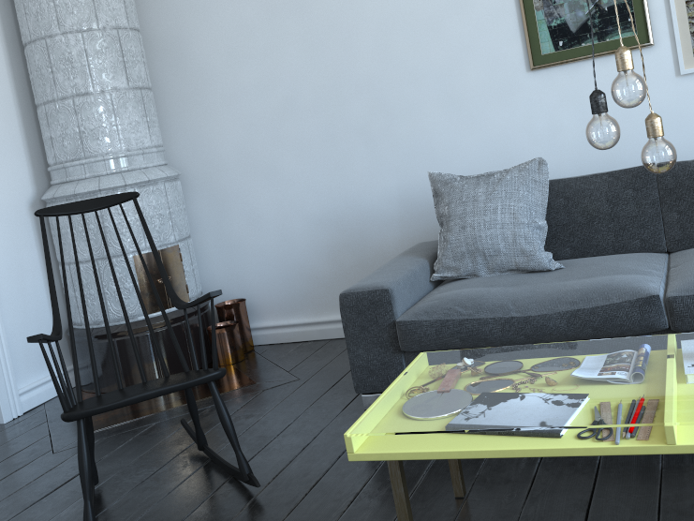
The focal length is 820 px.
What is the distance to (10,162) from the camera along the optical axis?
14.1 ft

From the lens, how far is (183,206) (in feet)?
14.7

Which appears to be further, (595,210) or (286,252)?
(286,252)

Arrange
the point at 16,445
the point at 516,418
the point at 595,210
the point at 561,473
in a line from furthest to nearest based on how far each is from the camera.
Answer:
the point at 516,418
the point at 16,445
the point at 595,210
the point at 561,473

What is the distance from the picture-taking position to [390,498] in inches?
97.2

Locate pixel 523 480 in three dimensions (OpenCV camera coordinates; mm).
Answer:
(507, 628, 2416)

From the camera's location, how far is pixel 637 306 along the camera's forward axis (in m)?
2.74

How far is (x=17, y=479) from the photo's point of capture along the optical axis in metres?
3.27

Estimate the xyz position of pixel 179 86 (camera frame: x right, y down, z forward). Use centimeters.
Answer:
(-94, -97, 459)

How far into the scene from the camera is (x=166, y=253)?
4.31m

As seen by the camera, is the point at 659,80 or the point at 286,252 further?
the point at 286,252

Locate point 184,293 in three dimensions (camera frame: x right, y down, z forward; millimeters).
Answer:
(-858, 172, 4394)

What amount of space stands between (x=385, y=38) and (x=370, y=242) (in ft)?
3.46

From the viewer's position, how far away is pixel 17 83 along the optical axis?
4.38 m

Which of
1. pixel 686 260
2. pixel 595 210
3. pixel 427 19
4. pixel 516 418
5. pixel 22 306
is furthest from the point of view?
pixel 516 418

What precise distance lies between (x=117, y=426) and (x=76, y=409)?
1.15 metres

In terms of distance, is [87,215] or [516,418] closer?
[87,215]

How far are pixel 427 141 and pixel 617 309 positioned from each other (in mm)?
1625

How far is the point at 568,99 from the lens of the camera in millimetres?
3811

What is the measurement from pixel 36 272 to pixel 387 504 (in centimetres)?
270

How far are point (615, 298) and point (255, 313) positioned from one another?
7.81ft

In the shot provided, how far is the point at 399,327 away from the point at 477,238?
1.84ft

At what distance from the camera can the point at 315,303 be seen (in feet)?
14.9
